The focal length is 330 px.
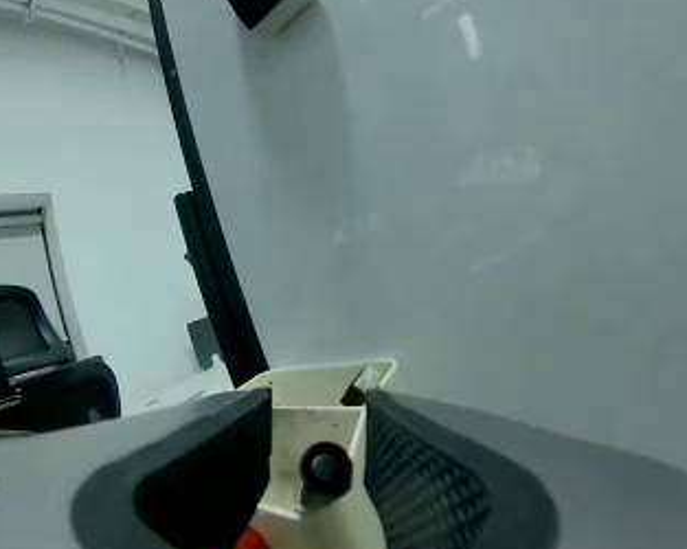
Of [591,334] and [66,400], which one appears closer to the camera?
[591,334]

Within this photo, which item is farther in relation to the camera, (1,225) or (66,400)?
(1,225)

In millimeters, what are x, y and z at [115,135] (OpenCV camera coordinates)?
(-1354, -804, 1587)

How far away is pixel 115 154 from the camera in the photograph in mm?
1577

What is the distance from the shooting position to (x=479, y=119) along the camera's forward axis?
15.0 centimetres

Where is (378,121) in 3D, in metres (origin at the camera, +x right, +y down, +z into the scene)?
(0.021, -0.086, 0.175)

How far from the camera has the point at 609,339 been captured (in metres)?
0.14

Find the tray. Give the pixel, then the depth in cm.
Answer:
[308,391], 22.4 cm

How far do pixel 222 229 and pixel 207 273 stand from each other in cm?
4.0

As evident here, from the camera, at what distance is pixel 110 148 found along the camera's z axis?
1.55m

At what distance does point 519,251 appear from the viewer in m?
0.16

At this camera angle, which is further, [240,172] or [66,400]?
[66,400]

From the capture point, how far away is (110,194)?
1.52 metres

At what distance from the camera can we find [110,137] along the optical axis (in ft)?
5.12

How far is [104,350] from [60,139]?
1139 mm

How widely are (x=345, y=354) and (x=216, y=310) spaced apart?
0.12 m

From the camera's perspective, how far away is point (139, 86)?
1778 mm

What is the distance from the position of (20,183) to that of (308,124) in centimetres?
178.0
